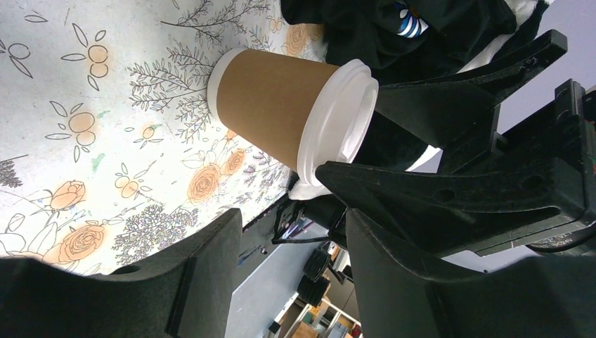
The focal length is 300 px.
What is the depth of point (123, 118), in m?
0.179
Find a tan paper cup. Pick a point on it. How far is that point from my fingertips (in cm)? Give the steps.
Where the fingertips would meet: at (294, 210), depth ~ 14.9 cm
Tan paper cup: at (292, 102), depth ~ 18.5 cm
Forward = object depth - fingertip depth = 18.5 - 14.9 = 3.6 cm
Right of the fingertips ~ -0.2 cm
Down from the fingertips ~ -6.1 cm
Distance = sqrt(forward**2 + right**2 + down**2) = sqrt(3.6**2 + (-0.2)**2 + (-6.1)**2) = 7.1 cm
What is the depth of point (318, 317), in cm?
387.5
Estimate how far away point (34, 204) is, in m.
0.157
